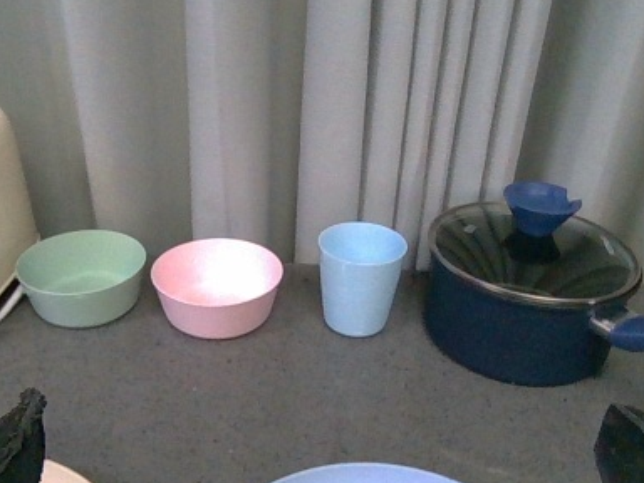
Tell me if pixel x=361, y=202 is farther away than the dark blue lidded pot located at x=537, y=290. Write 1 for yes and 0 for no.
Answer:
1
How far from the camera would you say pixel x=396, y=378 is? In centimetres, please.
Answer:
approx. 54.0 centimetres
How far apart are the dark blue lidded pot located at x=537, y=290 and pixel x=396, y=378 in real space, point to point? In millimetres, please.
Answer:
approx. 127 millimetres
